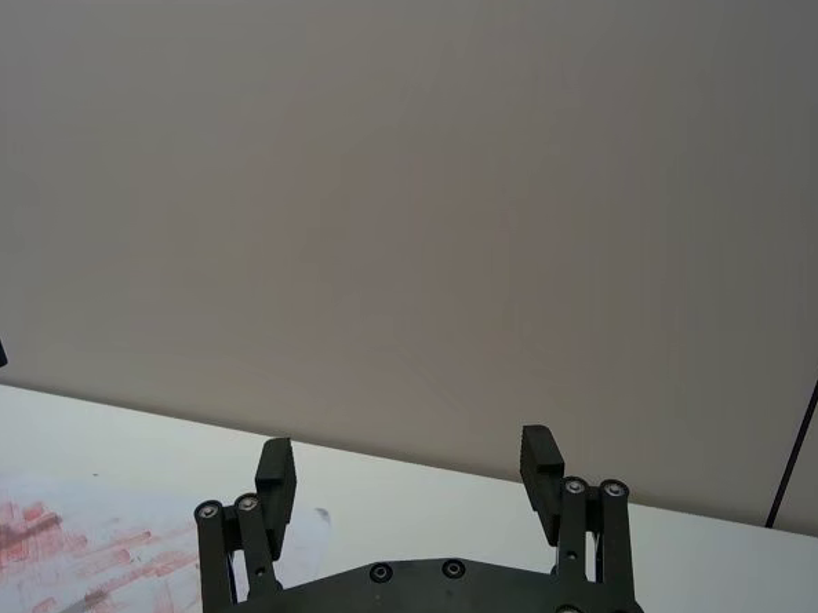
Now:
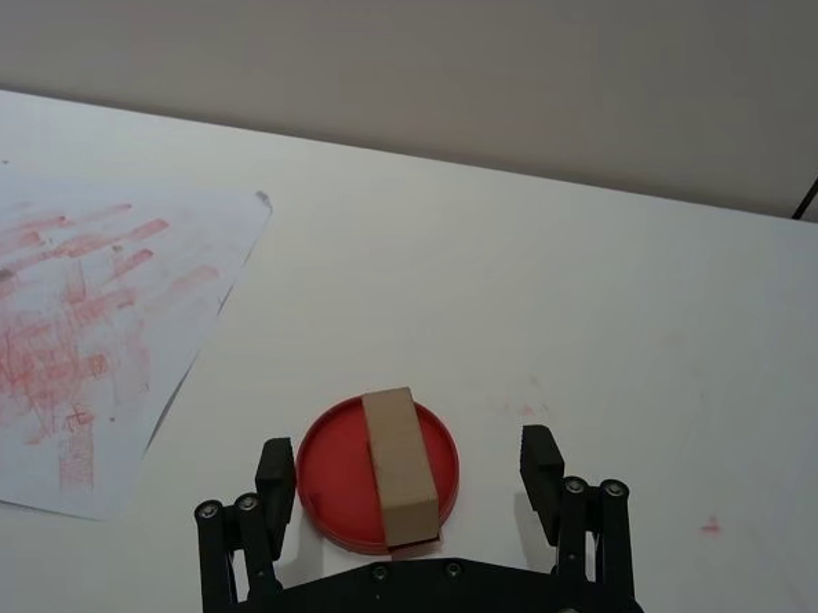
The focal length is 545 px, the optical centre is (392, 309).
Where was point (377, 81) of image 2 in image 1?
[416, 413]
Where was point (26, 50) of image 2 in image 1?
[123, 373]
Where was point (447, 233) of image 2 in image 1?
[485, 548]
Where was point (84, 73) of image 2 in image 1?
[167, 392]
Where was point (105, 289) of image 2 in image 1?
[191, 612]
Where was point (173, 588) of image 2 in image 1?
out of view
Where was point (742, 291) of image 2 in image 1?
[745, 605]
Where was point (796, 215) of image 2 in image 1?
[768, 523]
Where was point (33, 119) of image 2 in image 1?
[119, 431]
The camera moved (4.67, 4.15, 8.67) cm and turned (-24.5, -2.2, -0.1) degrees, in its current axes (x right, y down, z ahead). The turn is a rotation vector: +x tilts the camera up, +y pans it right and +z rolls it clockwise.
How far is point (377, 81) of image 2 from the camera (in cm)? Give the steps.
In image 1: (416, 413)
Lens distortion: small
Without the rotation = (416, 413) rotated by (24.5, 2.2, 0.1) degrees = (438, 176)
Disparity in y = 176 - 81 = 95 px
Pixels from centre = 176 - 309 = -133 px
Depth = (focal length * move down - pixels from centre * move ahead) / disparity = (545 * 4.15 - (-133) * 8.67) / 95 = (2261.75 - (-1153.11)) / 95 = 3414.86 / 95 = 35.9 cm
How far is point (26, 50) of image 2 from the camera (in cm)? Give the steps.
In image 1: (123, 373)
Lens distortion: small
Without the rotation = (123, 373) rotated by (24.5, 2.2, 0.1) degrees = (138, 135)
Disparity in x = 138 - 26 = 112 px
Pixels from centre = 138 - 392 = -254 px
Depth = (focal length * move right - pixels from centre * move ahead) / disparity = (545 * 4.67 - (-254) * 8.67) / 112 = (2545.15 - (-2202.18)) / 112 = 4747.33 / 112 = 42.4 cm
